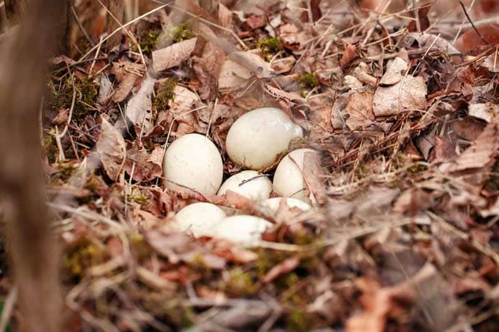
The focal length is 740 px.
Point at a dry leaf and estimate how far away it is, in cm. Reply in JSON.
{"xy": [111, 148], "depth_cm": 54.7}
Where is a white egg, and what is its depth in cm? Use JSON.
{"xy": [261, 137], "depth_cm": 56.4}
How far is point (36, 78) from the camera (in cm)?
36.6
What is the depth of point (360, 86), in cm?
59.3
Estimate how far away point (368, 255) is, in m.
0.442
